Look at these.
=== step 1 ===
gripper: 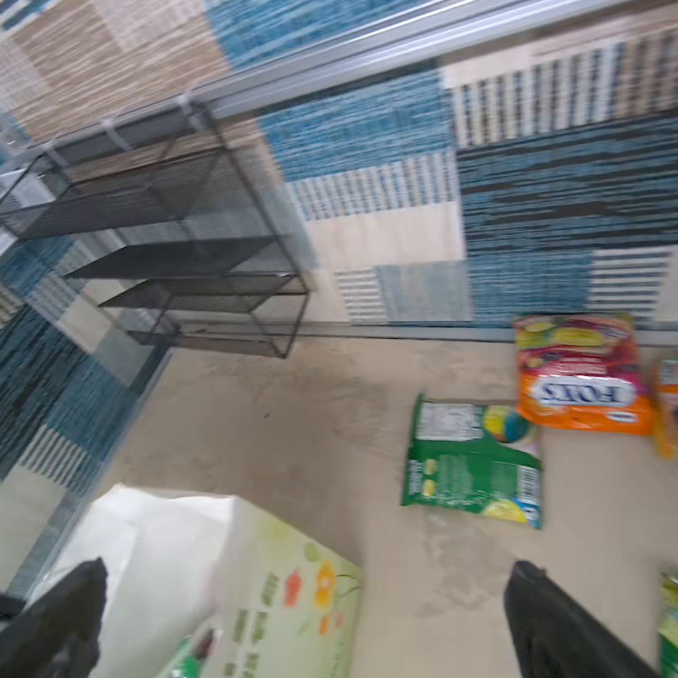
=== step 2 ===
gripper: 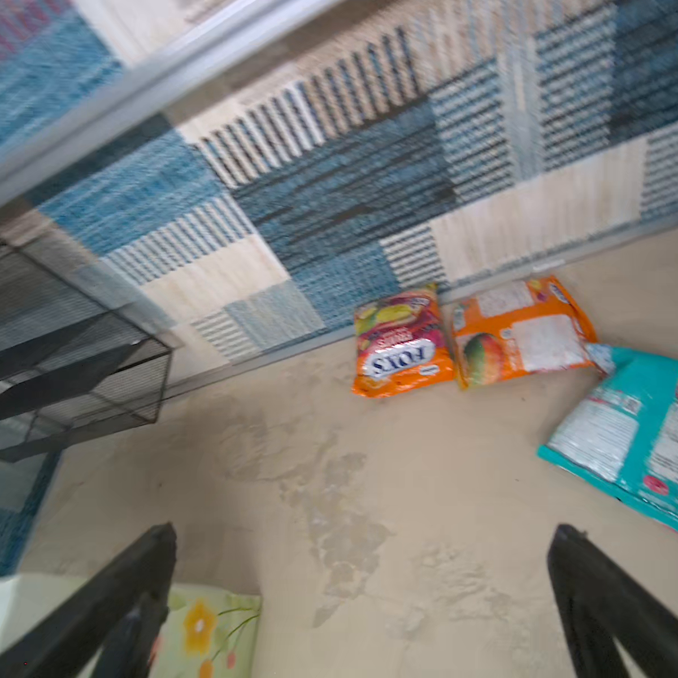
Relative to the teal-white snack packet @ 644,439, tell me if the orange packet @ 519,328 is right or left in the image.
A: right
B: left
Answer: B
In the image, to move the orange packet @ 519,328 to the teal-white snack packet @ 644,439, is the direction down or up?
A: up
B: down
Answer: B
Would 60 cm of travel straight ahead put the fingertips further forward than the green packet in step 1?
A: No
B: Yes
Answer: B
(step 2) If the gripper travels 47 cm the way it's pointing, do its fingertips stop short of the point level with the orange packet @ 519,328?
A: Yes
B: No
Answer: B
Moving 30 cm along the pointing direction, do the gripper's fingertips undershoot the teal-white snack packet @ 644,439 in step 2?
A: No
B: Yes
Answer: A
